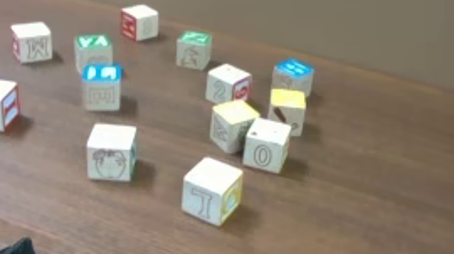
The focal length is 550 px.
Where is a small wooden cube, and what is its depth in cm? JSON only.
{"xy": [111, 142], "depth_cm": 38.5}
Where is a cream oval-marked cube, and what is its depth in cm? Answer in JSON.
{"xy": [209, 195], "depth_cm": 35.8}
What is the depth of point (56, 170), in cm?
39.2
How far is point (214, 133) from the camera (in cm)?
45.1
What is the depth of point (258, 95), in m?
0.546
